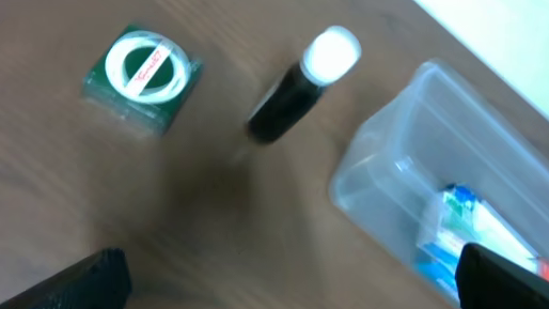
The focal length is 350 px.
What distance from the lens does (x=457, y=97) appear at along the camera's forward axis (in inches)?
12.21

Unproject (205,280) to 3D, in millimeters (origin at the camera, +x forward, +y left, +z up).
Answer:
(249, 48, -89)

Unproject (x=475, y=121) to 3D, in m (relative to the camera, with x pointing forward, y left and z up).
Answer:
(0.317, -0.189, 0.031)

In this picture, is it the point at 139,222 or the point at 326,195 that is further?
the point at 326,195

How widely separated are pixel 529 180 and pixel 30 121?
42.2cm

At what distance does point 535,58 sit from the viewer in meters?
0.539

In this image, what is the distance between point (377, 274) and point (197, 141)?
0.199 meters

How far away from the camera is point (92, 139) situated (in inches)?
9.81

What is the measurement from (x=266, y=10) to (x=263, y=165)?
0.183 metres

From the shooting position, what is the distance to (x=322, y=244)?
0.301 meters

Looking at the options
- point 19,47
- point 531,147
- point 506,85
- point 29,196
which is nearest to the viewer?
point 29,196

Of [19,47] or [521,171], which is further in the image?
[521,171]

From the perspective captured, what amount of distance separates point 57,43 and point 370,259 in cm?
31.4

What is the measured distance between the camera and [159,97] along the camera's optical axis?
0.255 m

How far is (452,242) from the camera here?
274 millimetres

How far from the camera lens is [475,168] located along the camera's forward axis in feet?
1.147

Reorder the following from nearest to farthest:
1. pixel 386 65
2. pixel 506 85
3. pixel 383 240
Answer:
pixel 383 240 < pixel 386 65 < pixel 506 85

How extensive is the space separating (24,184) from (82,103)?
0.222ft

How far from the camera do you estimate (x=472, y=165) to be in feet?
1.146

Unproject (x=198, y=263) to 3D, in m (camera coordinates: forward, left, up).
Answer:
(0.251, 0.054, -0.077)

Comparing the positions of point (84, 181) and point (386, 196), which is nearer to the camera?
point (84, 181)

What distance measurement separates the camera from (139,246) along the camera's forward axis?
23.8 cm

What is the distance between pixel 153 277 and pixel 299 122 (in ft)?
0.614
